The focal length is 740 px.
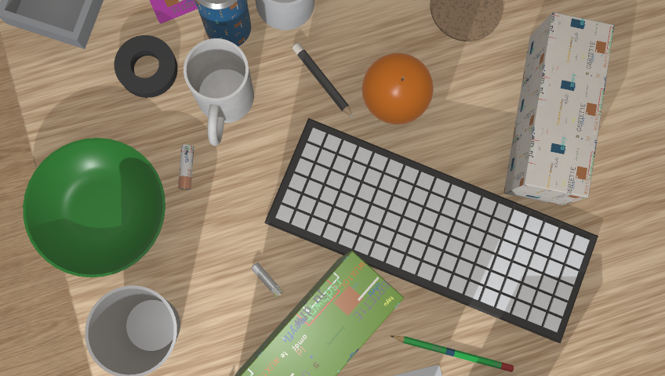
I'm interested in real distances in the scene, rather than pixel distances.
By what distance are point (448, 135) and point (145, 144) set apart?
13.76 inches

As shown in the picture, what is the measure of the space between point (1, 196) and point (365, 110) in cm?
112.6

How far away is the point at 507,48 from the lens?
887 mm

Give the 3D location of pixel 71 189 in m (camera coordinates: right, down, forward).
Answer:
(-0.293, 0.001, 0.836)

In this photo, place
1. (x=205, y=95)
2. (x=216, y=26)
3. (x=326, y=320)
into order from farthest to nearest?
1. (x=205, y=95)
2. (x=216, y=26)
3. (x=326, y=320)

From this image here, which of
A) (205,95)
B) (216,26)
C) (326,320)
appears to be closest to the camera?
(326,320)

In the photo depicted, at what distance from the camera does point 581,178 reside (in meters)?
0.787

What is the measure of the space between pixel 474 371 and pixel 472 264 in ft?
0.397

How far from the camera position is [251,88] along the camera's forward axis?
2.674ft

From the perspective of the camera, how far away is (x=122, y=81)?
0.840 m

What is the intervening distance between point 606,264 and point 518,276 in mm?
110

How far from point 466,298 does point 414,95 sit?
235 mm

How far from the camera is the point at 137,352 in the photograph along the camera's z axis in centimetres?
79.9

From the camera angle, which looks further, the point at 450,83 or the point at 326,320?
the point at 450,83

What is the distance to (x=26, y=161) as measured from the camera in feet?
5.529

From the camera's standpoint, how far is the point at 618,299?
0.855m

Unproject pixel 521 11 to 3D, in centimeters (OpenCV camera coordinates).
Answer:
(22.7, -21.2, 89.4)

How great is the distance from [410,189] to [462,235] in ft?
0.254

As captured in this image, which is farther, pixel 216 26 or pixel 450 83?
pixel 450 83

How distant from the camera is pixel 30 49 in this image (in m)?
0.859

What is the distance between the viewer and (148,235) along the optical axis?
81.7cm

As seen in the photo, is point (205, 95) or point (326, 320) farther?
point (205, 95)

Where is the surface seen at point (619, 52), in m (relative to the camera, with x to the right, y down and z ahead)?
(0.345, -0.162, 0.893)
